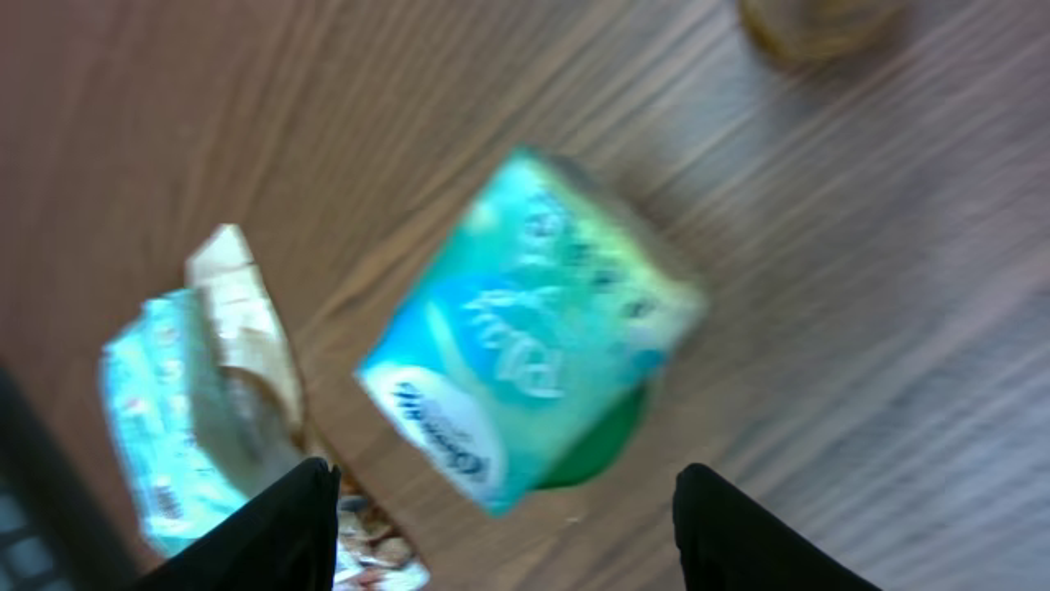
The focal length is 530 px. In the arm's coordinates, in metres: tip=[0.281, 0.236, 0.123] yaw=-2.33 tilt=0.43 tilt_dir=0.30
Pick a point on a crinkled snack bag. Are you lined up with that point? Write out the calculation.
Crinkled snack bag: pixel (555, 302)
Where the gripper would land: (557, 435)
Error right in the image ≈ -0.001 m
Error up in the image ≈ 0.029 m
Image right, in the arm's axes = (cos(yaw), sin(yaw)) = (cos(-2.33), sin(-2.33)) = (-0.688, -0.725)
Image up, in the arm's axes = (-sin(yaw), cos(yaw)) = (0.725, -0.688)
Move = error right · image right + error up · image up = -0.001 · (-0.688, -0.725) + 0.029 · (0.725, -0.688) = (0.022, -0.019) m
Goal = tip + move = (0.281, 0.236) + (0.022, -0.019) = (0.303, 0.217) m
Length of the move = √(0.022² + (-0.019)²) = 0.029 m
Lined up (within 0.02 m)? 0.029 ≥ 0.02, so no
